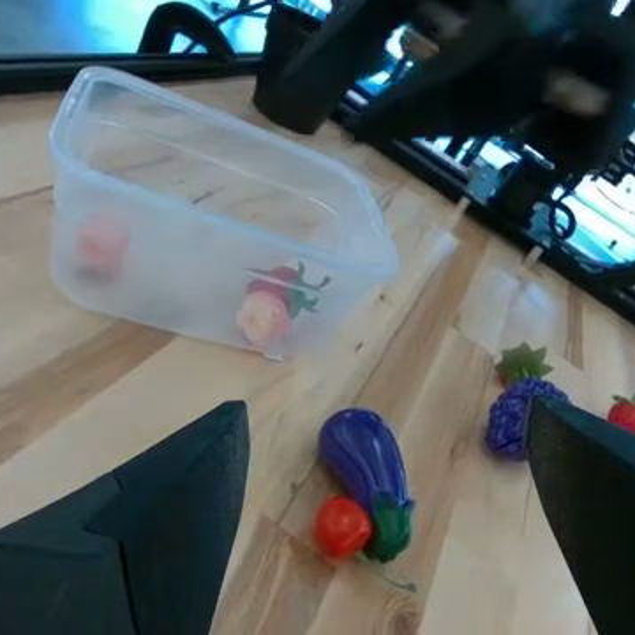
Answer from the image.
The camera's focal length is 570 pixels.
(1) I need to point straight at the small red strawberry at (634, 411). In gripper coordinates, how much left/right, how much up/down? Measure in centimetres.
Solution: Right by 23.1 cm / down by 16.7 cm.
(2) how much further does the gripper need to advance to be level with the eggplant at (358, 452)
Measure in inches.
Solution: 5.6 in.
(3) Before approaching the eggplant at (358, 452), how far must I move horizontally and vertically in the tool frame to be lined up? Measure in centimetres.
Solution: Right by 0.2 cm / down by 9.7 cm.
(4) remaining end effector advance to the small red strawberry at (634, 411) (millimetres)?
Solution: 308 mm.
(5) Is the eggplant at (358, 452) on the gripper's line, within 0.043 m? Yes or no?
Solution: No.
